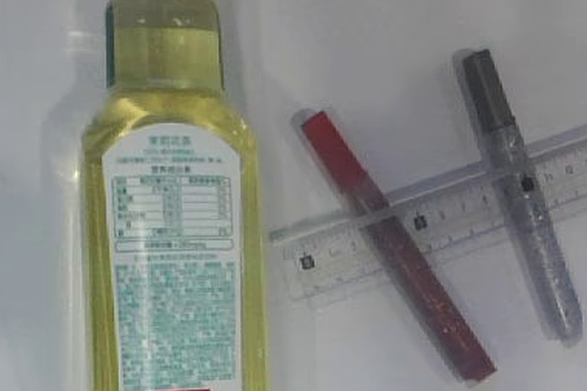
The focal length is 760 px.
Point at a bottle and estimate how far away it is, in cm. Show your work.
Pixel: (171, 247)
Endpoints: (84, 239), (260, 229)
Size in the image = √((260 - 84)² + (239 - 229)²) = 176 px
Real size ≈ 5.8 cm
Distance = focal length × real size / size in the image = 760 × 5.8 / 176 = 25.0 cm
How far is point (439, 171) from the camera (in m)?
0.325
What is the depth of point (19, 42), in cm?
29.5
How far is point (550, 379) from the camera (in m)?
0.333
